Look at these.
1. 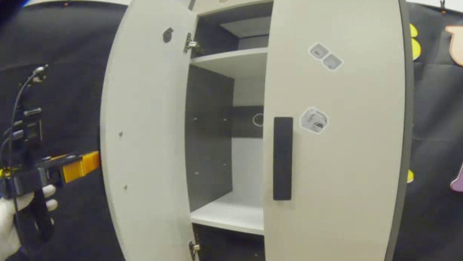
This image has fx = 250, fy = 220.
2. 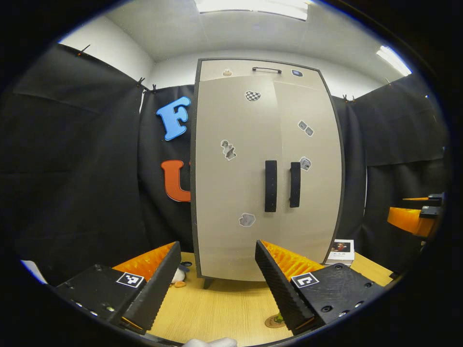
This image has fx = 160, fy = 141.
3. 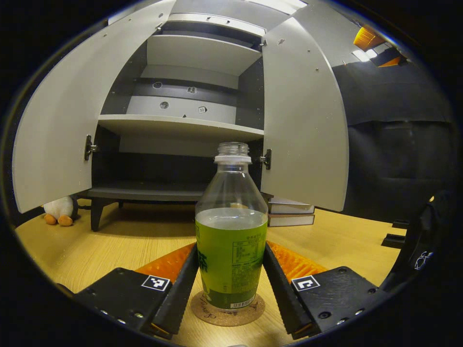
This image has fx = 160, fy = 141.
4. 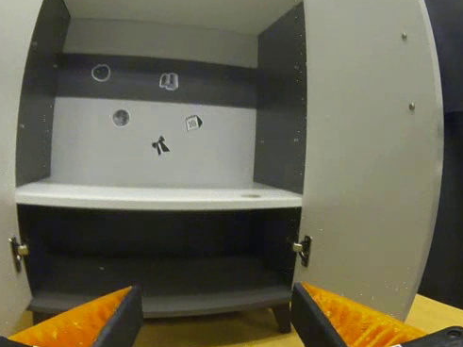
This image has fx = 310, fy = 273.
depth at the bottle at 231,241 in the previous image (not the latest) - 97 millimetres
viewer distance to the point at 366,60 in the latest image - 339 millimetres
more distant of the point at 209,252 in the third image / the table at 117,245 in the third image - the table at 117,245 in the third image
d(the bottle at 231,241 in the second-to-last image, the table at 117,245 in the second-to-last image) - 321 millimetres
